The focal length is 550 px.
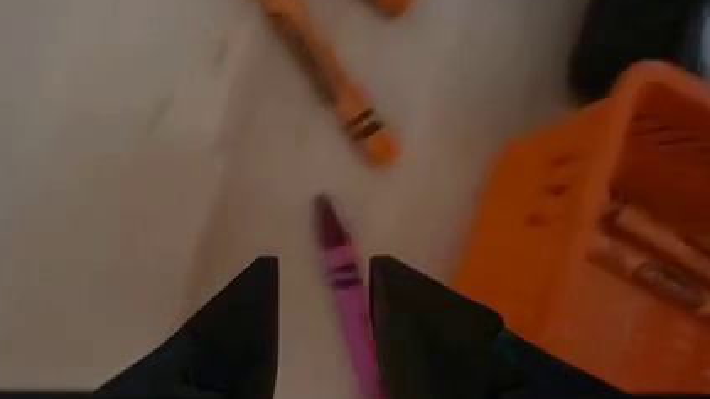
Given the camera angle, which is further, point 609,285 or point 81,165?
point 609,285

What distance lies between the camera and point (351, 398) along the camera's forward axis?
6.23 inches

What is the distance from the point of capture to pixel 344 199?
0.154 m

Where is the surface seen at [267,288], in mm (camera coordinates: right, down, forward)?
(-14, 14, 87)

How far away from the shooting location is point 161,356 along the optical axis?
0.063 meters

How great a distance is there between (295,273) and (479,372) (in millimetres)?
90

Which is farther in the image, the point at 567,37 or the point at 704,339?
the point at 704,339

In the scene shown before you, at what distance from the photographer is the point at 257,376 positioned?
67mm

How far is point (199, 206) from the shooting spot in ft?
0.458

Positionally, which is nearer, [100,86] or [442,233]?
[100,86]

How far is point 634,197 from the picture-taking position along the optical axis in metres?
0.176

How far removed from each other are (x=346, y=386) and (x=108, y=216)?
8.1 centimetres

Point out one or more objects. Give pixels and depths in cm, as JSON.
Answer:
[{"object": "orange tray", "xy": [661, 246], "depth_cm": 18.6}, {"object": "purple crayon", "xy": [336, 261], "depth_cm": 15.0}]

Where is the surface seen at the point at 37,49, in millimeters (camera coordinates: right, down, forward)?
(-77, -37, 123)

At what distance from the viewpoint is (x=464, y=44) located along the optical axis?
16.4cm

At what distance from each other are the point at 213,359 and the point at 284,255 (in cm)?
8.6

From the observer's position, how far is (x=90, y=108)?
12.9 cm

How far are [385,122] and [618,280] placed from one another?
0.094 m
